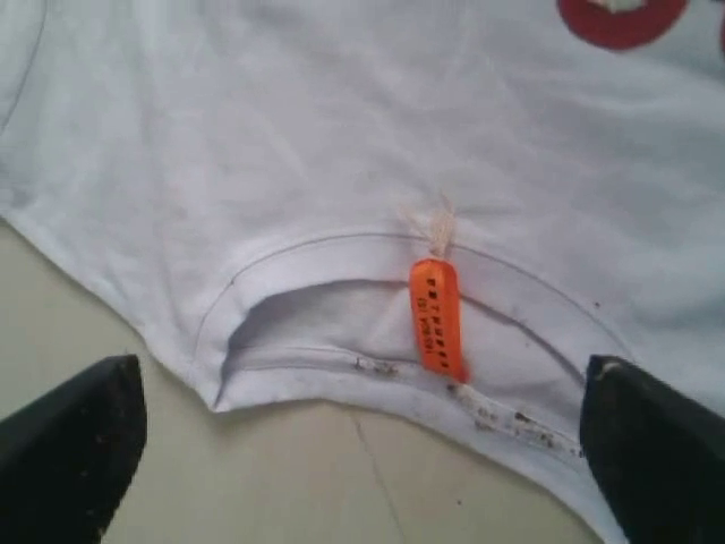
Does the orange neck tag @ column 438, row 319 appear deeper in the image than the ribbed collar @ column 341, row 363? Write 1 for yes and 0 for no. 0
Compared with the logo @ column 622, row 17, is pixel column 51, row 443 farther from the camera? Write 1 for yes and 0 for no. 0
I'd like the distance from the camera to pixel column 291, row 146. about 0.23m
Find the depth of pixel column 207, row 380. about 0.26m
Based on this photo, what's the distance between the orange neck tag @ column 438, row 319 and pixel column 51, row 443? about 0.14m
